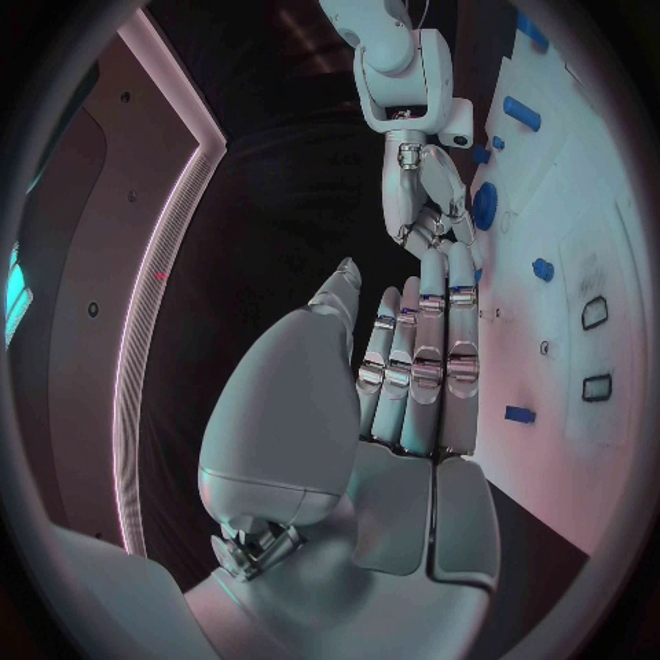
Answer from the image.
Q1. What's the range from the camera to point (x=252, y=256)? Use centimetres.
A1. It's 77.2 cm away.

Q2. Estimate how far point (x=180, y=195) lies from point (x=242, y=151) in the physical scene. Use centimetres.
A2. Looks like 49.5 cm.

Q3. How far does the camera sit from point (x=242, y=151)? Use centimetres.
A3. I'd say 97.0 cm.

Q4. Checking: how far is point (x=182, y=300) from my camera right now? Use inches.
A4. That's 34.0 in.

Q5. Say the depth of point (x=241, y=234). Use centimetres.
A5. About 81.7 cm from the camera.

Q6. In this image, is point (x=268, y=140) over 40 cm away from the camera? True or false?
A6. true

